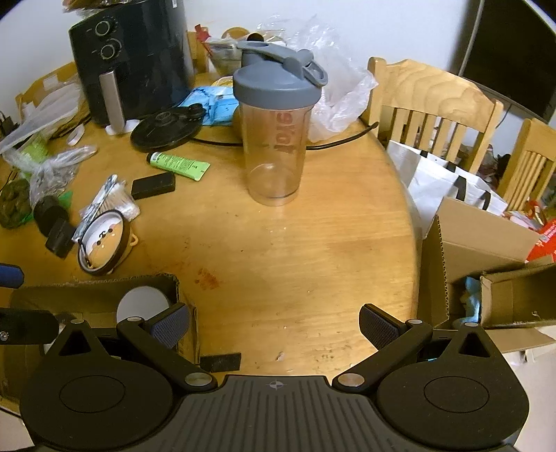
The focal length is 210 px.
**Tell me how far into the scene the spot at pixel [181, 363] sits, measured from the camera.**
about 5.9 centimeters

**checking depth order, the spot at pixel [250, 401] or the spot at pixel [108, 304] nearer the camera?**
the spot at pixel [250, 401]

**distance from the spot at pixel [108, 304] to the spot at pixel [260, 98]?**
about 25.8 centimeters

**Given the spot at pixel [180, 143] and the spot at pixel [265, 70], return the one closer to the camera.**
the spot at pixel [265, 70]

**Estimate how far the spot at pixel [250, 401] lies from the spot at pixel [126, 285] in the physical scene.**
about 18.2 centimeters

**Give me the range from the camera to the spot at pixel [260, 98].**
about 14.2 centimeters

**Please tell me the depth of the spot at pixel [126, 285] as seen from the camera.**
about 16.7 centimeters

